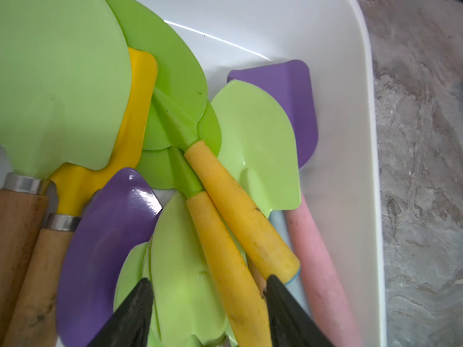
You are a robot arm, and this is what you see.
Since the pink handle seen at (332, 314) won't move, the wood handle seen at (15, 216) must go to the right in the image to meet it.
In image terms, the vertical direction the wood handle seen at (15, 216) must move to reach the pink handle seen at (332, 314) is down.
